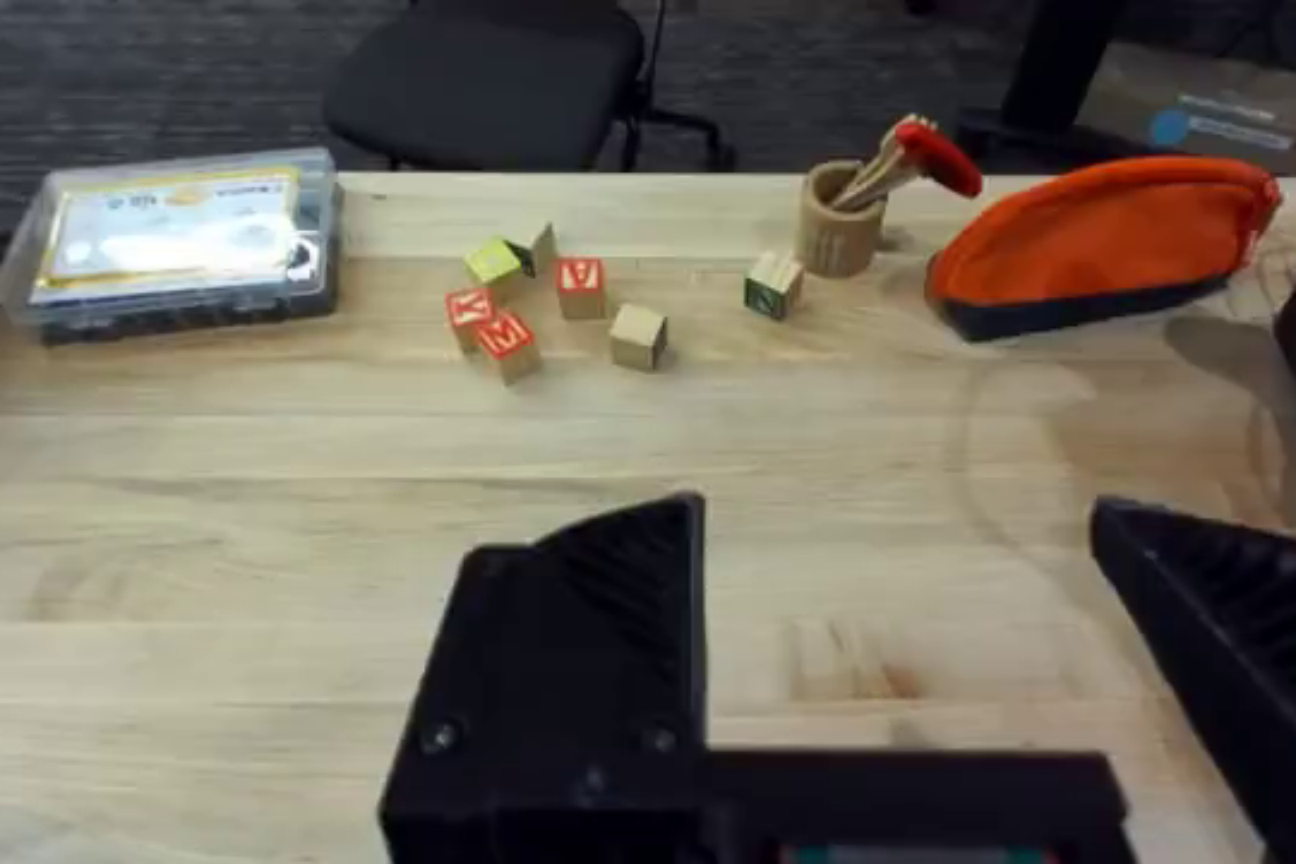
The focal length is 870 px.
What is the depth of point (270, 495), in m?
0.542
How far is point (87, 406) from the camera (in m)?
0.575
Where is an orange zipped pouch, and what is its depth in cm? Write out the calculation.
Position in the image: (1107, 236)
Endpoints: (927, 275), (1274, 209)
Apparent span = √((1274 - 927)² + (275 - 209)²) = 353 px
Real span ≈ 23.1 cm
Depth = focal length × real span / apparent span = 870 × 23.1 / 353 = 56.9 cm
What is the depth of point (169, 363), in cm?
59.2
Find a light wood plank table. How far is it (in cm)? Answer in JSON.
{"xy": [260, 553], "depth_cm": 52.2}
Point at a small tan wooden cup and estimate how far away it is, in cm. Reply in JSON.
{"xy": [841, 222], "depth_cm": 58.5}
